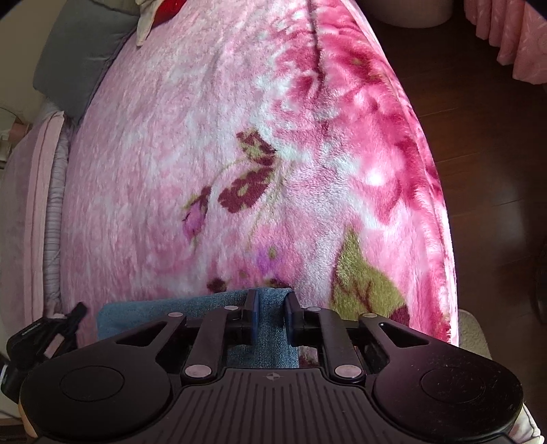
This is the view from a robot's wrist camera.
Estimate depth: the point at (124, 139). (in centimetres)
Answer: 36.7 cm.
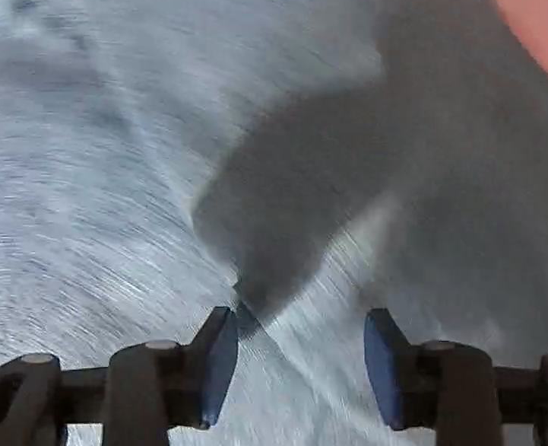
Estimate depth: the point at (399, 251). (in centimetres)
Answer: 19.9 cm.
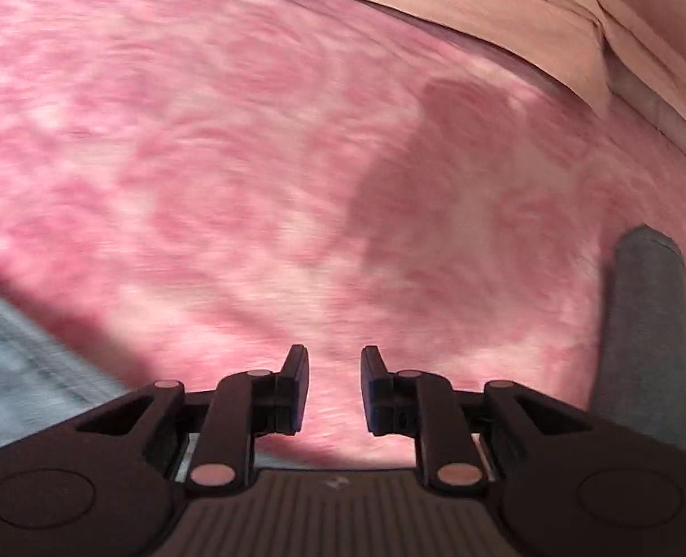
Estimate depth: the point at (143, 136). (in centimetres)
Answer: 24.0 cm.
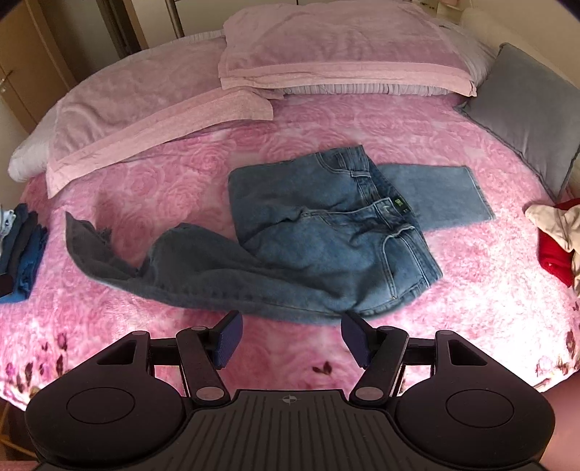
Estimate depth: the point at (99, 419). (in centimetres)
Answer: 4.0 cm.
